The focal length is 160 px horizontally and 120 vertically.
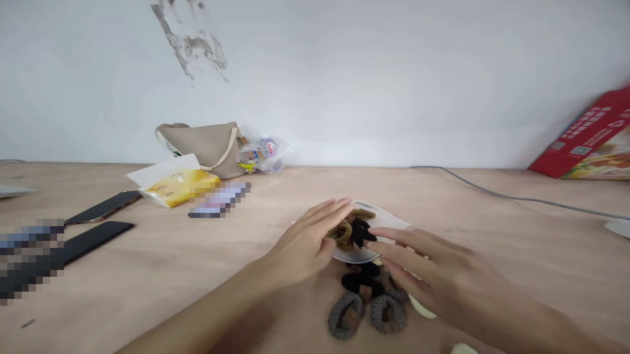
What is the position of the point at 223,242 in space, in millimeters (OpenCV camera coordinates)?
(-187, 165, 293)

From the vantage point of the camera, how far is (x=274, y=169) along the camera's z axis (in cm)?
57.2

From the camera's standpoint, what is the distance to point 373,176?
0.493 metres

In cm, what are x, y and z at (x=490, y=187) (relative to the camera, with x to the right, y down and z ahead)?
(49.9, 4.1, 46.0)

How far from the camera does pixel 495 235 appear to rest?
0.908 feet

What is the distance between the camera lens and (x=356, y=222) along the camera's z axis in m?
0.227

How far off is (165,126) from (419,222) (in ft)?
2.524

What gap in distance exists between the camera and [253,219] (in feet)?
1.111

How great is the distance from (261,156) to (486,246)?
61.1cm

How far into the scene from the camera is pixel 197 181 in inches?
17.03

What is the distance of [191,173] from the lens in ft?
1.464

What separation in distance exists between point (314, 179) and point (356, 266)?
314 mm

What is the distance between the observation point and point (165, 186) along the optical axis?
0.396 m

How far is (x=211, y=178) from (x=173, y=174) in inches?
3.41

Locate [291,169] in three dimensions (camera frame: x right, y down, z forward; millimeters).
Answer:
(-116, -36, 593)

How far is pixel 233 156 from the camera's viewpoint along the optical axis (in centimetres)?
50.3
